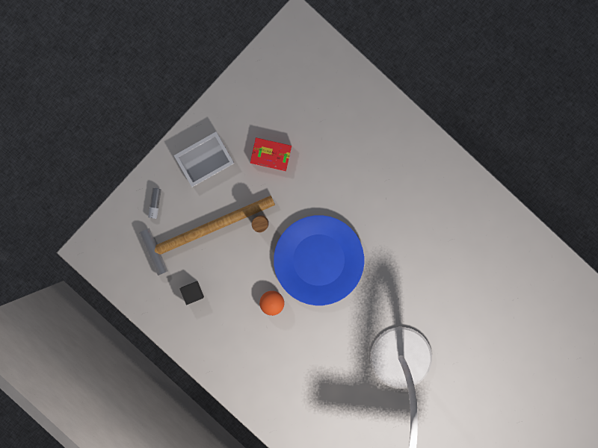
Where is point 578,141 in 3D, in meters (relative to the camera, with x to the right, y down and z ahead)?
(0.821, -0.243, 3.492)

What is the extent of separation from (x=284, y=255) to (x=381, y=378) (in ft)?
1.206

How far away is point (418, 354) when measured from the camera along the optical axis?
277.6 centimetres

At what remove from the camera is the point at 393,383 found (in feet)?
9.115

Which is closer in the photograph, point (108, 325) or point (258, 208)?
point (258, 208)

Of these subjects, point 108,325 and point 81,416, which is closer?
point 81,416

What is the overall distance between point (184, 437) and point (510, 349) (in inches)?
34.72

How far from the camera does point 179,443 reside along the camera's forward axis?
299.3cm

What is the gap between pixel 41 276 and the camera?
3513mm

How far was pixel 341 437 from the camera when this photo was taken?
280.1 centimetres

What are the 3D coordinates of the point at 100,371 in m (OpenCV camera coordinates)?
(-0.499, 0.371, 2.985)

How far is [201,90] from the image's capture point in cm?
349.2

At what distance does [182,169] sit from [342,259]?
0.429m

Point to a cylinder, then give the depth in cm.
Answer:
[260, 224], 270.3 cm

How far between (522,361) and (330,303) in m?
0.475

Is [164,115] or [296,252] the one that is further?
[164,115]

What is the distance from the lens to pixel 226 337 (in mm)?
2794

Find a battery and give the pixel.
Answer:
(155, 203)

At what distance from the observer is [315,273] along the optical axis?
2784 millimetres
